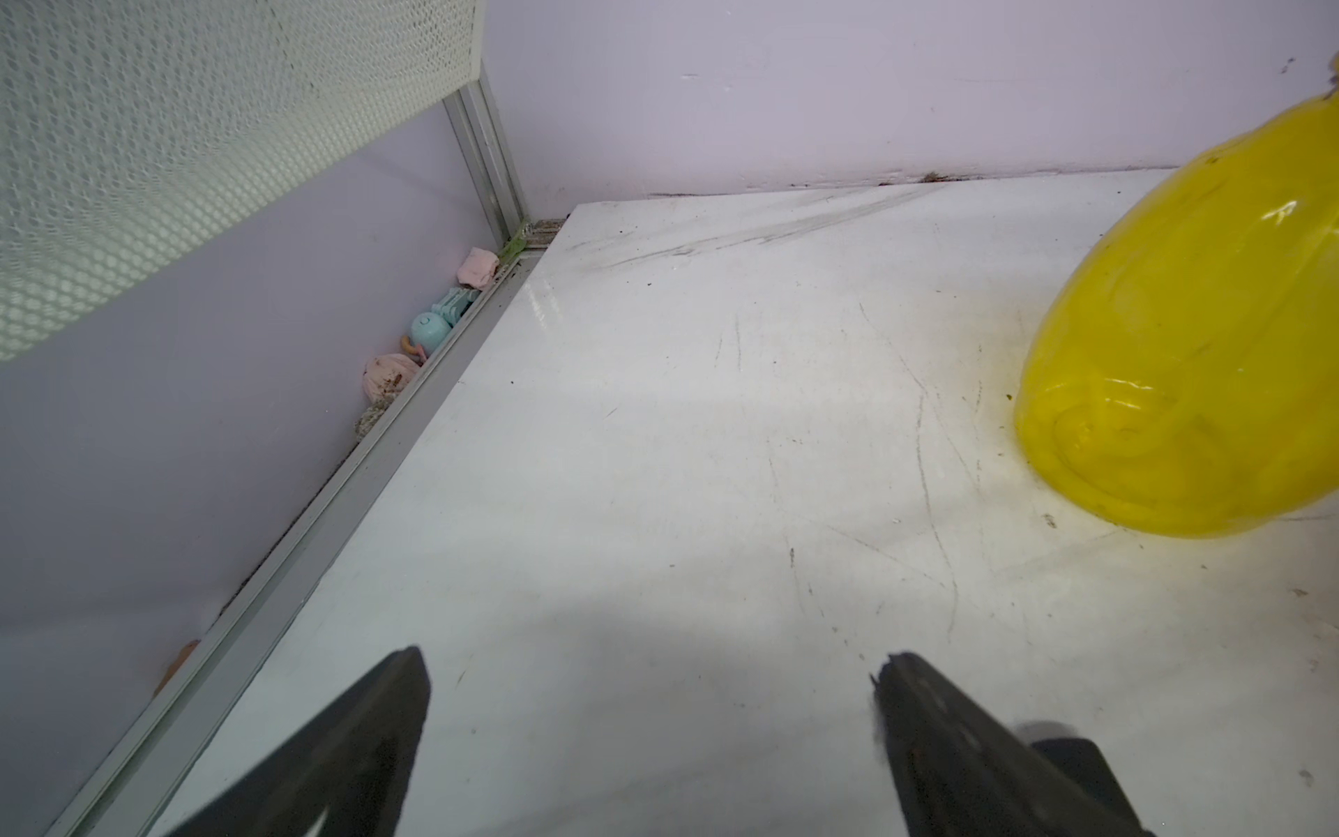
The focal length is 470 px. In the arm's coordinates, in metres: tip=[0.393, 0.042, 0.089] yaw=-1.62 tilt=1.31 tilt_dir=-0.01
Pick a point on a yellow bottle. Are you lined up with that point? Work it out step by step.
Yellow bottle: at (1188, 348)
Going straight down, the gripper lands at: (697, 773)
Gap right in the picture ≈ 0.151 m
Gap up in the picture ≈ 0.072 m
Picture right, in the arm's axes = (cos(yaw), sin(yaw)) = (cos(-1.62), sin(-1.62)) = (-0.049, -0.999)
Picture up, in the arm's axes = (-sin(yaw), cos(yaw)) = (0.999, -0.049)
Move = gap right × picture right + gap up × picture up = 0.151 × (-0.049, -0.999) + 0.072 × (0.999, -0.049) = (0.065, -0.154) m
Target = tip + move = (0.393, 0.042) + (0.065, -0.154) = (0.458, -0.112) m
Distance to move = √(0.065² + (-0.154)²) = 0.167 m
Lined up (within 0.02 m)? 0.167 ≥ 0.02, so no
